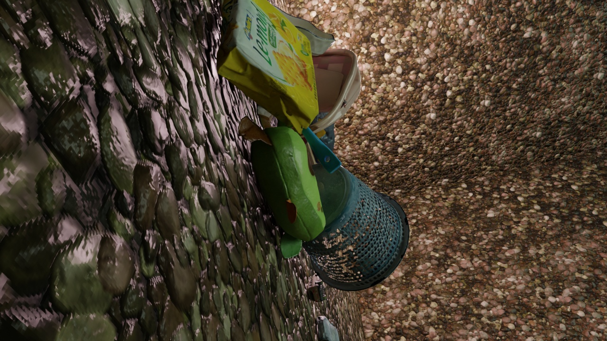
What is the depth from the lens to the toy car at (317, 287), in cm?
93.1
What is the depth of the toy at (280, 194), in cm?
66.9
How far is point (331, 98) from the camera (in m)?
0.81
